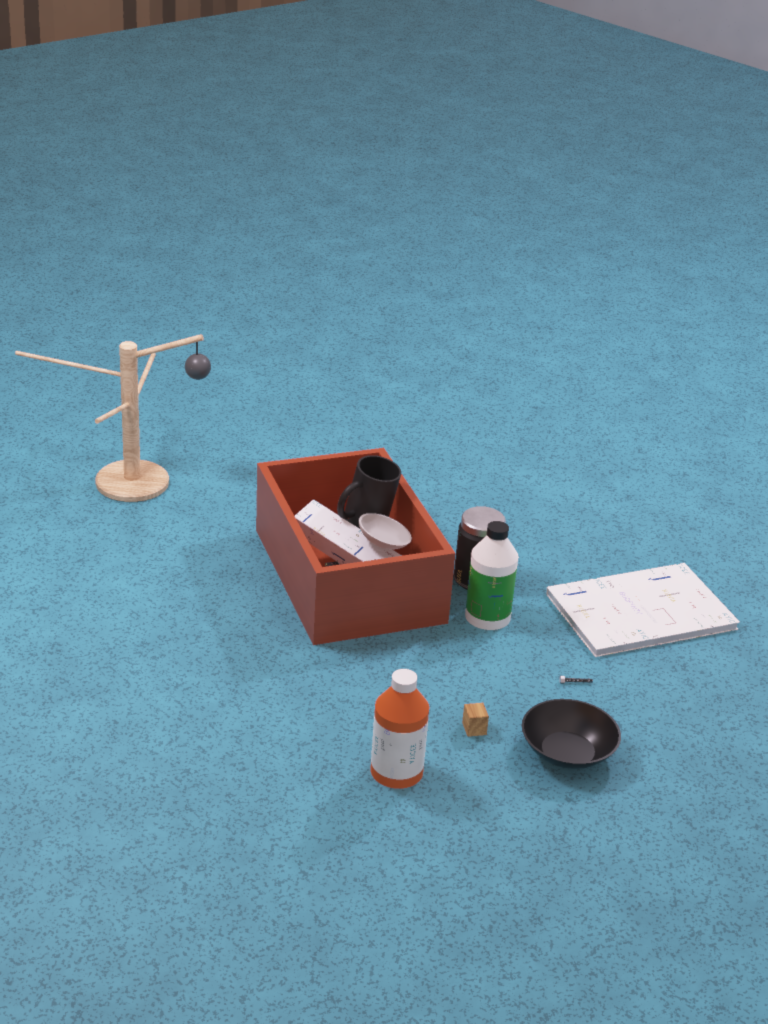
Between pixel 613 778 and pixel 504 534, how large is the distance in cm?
37.7

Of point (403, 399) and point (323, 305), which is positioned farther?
point (323, 305)

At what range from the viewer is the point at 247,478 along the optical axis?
2502 millimetres

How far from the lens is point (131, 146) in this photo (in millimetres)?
3811

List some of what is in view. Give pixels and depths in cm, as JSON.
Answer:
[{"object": "bottle", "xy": [492, 579], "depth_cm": 214.4}, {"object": "block", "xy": [475, 719], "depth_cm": 197.6}]

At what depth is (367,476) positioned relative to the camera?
220.7cm

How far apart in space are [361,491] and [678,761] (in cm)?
59.0

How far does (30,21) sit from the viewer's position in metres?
4.461

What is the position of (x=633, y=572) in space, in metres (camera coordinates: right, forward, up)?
(0.372, 2.312, -0.090)

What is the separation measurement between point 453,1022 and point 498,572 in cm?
70.1

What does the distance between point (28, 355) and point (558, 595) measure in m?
0.882

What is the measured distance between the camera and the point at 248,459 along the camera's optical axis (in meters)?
2.554

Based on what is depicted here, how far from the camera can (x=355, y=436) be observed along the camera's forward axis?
8.665 feet

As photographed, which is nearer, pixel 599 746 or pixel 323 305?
pixel 599 746

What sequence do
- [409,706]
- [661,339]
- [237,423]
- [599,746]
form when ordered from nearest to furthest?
[409,706]
[599,746]
[237,423]
[661,339]

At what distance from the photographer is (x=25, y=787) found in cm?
186.2

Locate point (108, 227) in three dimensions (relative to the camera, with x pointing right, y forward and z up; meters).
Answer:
(-0.597, 3.362, 0.617)

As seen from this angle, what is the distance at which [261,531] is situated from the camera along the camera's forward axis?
7.674 ft
